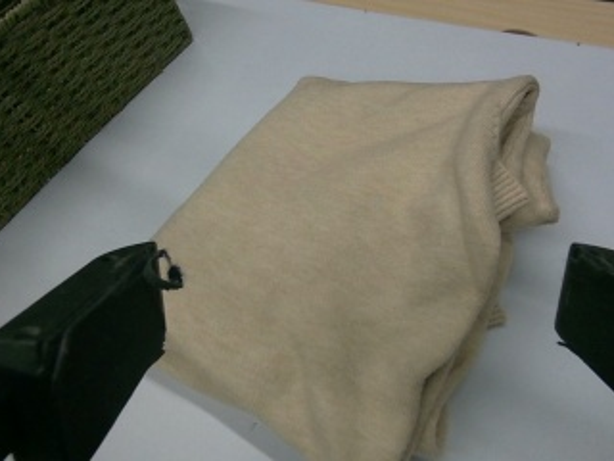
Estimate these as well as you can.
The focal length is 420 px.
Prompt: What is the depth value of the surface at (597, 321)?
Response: Approximately 7.6 centimetres.

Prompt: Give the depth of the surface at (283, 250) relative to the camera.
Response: Maybe 23.8 centimetres.

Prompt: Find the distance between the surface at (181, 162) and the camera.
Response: The surface at (181, 162) sits about 37.4 centimetres away.

